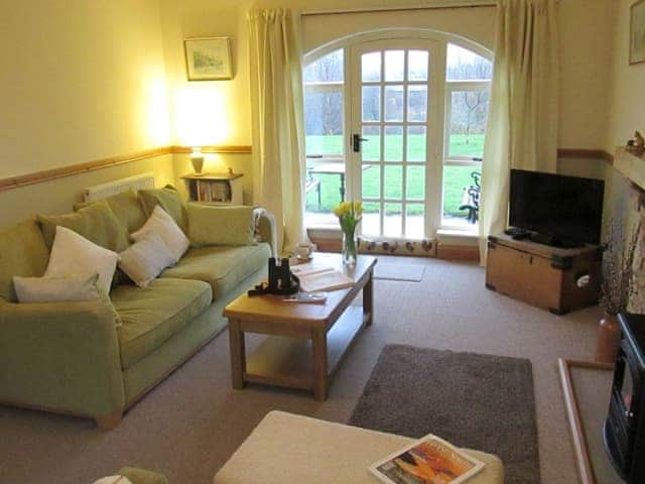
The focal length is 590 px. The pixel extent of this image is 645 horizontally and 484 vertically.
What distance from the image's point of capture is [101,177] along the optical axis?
4586 millimetres

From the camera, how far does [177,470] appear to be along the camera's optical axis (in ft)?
7.86

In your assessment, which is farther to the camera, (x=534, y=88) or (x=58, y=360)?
(x=534, y=88)

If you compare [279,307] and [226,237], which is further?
[226,237]

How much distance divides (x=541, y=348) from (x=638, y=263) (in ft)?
2.31

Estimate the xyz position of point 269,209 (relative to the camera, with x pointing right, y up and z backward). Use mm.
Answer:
(-487, 302, -5391)

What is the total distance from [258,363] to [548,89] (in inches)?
125

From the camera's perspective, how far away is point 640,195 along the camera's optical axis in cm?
319

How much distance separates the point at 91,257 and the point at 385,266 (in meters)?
2.56

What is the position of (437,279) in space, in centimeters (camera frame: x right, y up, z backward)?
(92, -30, -466)

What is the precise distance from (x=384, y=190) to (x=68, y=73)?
2789 millimetres

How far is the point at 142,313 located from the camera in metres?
2.98

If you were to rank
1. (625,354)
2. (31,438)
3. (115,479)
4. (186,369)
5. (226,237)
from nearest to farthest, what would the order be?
(115,479) < (625,354) < (31,438) < (186,369) < (226,237)

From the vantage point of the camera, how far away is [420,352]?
3348 millimetres

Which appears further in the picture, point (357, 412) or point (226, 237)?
point (226, 237)

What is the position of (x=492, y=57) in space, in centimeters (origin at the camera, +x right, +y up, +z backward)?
(138, 149, -475)

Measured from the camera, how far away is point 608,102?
448 centimetres

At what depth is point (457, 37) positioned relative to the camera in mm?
4832

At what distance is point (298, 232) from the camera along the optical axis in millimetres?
5477

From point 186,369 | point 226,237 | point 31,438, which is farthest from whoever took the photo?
point 226,237

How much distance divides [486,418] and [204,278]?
5.90 ft

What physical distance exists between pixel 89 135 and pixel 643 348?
12.8 feet

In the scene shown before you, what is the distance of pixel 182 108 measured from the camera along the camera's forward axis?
5.51 m
